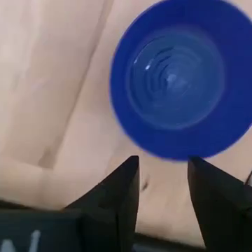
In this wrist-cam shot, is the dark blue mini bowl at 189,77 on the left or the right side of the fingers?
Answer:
My answer: right.
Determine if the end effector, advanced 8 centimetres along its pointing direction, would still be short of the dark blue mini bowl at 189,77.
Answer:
yes
